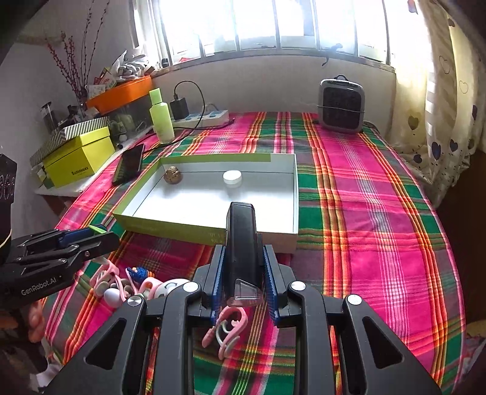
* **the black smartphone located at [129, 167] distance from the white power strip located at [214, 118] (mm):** 268
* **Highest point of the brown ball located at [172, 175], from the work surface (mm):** 28
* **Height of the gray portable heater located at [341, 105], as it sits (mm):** 122
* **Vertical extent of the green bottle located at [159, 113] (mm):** 145
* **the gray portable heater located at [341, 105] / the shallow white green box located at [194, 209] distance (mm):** 394
